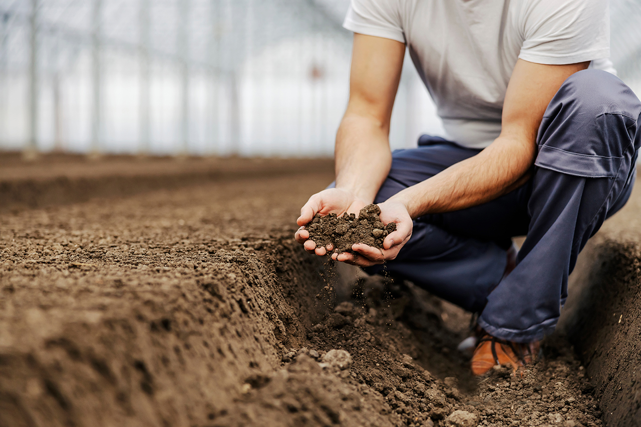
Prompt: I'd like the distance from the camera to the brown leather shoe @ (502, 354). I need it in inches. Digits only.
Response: 45.3

